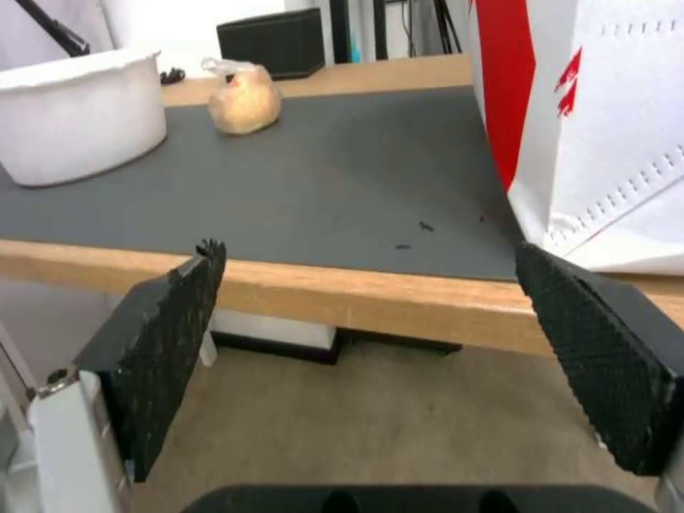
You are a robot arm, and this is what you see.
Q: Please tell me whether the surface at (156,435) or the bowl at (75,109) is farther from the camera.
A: The more distant is the bowl at (75,109).
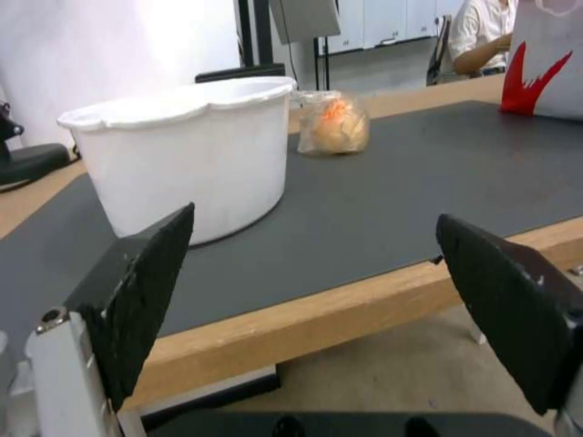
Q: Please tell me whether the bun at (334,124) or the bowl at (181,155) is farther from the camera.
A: The more distant is the bun.
